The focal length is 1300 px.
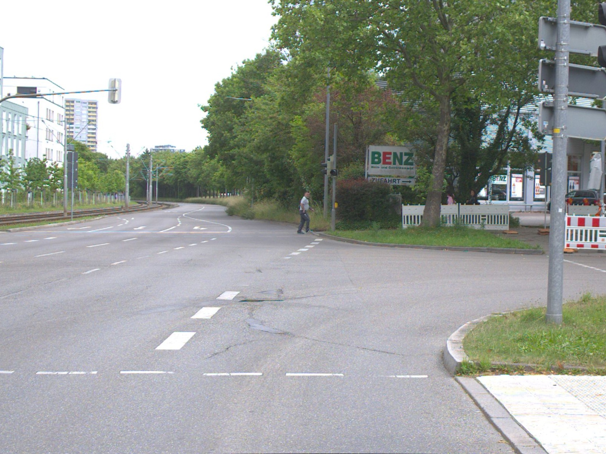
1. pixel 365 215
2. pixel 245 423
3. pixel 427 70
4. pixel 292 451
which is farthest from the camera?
pixel 365 215

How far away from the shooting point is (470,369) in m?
10.9

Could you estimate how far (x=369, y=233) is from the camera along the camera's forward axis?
45.0 meters

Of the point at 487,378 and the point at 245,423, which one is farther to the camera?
the point at 487,378

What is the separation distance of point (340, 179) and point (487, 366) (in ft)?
156

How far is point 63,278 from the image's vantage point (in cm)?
2311

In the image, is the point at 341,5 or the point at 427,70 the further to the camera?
the point at 427,70

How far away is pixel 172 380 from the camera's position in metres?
10.9

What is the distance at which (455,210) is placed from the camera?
49200 millimetres

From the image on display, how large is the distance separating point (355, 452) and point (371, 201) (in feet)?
150

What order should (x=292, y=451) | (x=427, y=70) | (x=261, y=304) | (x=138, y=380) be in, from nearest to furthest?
(x=292, y=451) → (x=138, y=380) → (x=261, y=304) → (x=427, y=70)

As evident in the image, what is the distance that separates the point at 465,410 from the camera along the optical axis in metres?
9.54

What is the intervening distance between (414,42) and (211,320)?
105 feet

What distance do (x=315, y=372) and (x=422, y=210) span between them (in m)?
38.3

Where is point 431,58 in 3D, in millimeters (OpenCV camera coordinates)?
(4468, -5807, 44931)

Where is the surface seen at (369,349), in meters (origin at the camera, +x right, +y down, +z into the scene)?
(0.67, 1.23, 13.12)

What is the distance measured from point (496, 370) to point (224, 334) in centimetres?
418

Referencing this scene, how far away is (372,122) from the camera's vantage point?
59597mm

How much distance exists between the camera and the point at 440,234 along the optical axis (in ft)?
144

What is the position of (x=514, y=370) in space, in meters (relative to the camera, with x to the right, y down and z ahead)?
(1.79, 1.21, 10.96)

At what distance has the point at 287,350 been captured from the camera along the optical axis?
1285cm

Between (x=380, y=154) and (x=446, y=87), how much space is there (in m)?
5.13

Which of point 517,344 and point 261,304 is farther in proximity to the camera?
point 261,304
